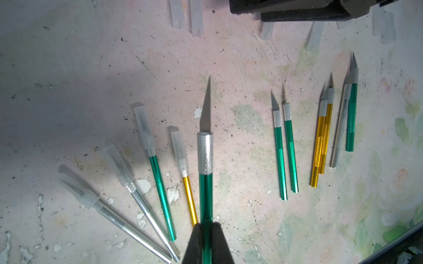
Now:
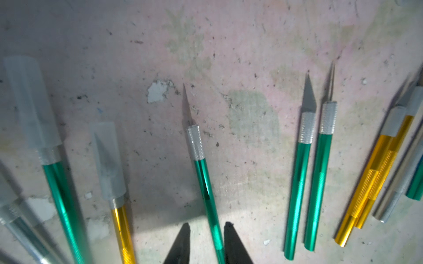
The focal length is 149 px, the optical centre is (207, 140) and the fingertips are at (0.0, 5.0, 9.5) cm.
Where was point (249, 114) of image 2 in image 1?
[245, 116]
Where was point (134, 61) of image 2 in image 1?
[186, 100]
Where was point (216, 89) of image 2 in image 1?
[227, 106]
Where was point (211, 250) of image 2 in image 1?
[237, 201]
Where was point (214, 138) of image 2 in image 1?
[229, 132]
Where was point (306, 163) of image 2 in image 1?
[281, 139]
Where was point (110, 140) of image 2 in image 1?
[178, 141]
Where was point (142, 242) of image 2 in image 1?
[197, 200]
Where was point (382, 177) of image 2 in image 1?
[326, 140]
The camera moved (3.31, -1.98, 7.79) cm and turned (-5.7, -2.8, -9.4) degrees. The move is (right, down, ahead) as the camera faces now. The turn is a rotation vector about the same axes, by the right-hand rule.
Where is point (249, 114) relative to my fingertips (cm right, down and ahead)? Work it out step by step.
Match in image 1: (245, 116)
Lens distortion: small
With the camera's turn undone = (245, 116) rotated by (5.7, 2.8, 9.4) degrees = (258, 108)
Disparity in x = 258 - 249 = 9 px, too small to triangulate
Estimated depth: about 9.6 cm
Right of the camera = (x - centre x) * depth / focal length = (249 - 207) * 9.6 / 149 = 2.7 cm
Down from the camera = (y - centre y) * depth / focal length = (114 - 140) * 9.6 / 149 = -1.7 cm
Offset = (right, down, depth) - fingertips = (2.7, -1.7, 9.6) - (0.0, 5.0, 9.5) = (2.7, -6.7, 0.1) cm
Would the fingertips close on that exact spot? no
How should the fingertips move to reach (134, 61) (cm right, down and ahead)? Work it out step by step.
Match in image 1: (186, 100)
Lens distortion: small
With the camera's turn undone = (186, 100) rotated by (5.7, 2.8, 9.4) degrees = (201, 81)
Disparity in x = 201 - 134 = 67 px
Pixels from centre = 201 - 207 = -6 px
Depth = (focal length * move right - pixels from centre * move ahead) / disparity = (149 * 3.31 - (-6) * 7.79) / 67 = (493.19 - (-46.74)) / 67 = 539.93 / 67 = 8.1 cm
Right of the camera: about -4.0 cm
Down from the camera: about -4.0 cm
Offset = (right, down, depth) - fingertips = (-4.0, -4.0, 8.1) - (0.0, 5.0, 9.5) = (-4.0, -9.0, -1.4) cm
Would the fingertips close on that exact spot? no
